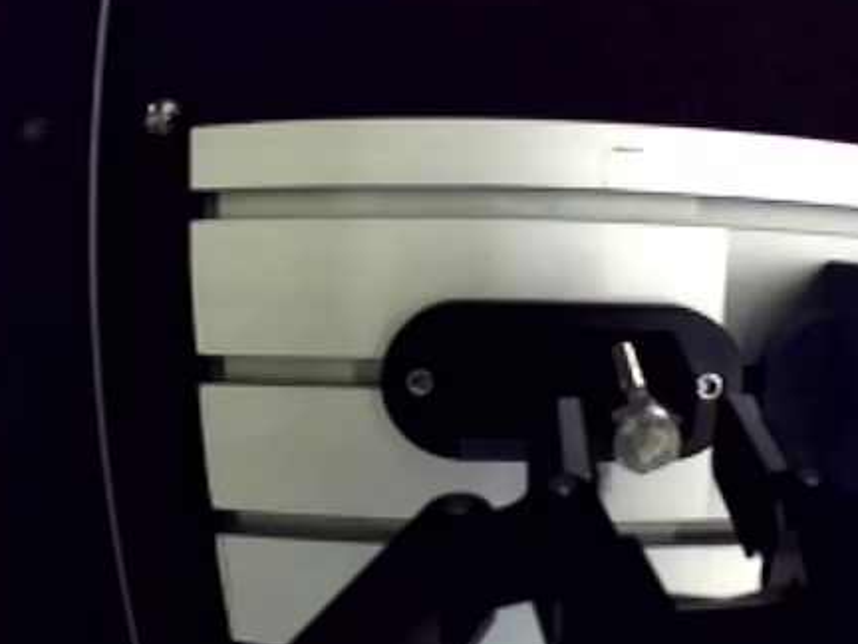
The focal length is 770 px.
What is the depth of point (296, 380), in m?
0.227
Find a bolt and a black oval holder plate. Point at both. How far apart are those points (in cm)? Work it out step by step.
Bolt: pixel (420, 378), depth: about 21.0 cm
Black oval holder plate: pixel (509, 354), depth: about 20.9 cm
Difference across the image: about 2.6 cm
Depth difference = 21.0 - 20.9 = 0.1 cm
Straight-line distance = sqrt(difference across the image^2 + depth difference^2) = sqrt(2.6^2 + 0.1^2) = 2.6 cm
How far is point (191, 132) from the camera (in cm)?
20.7
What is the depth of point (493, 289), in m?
0.218
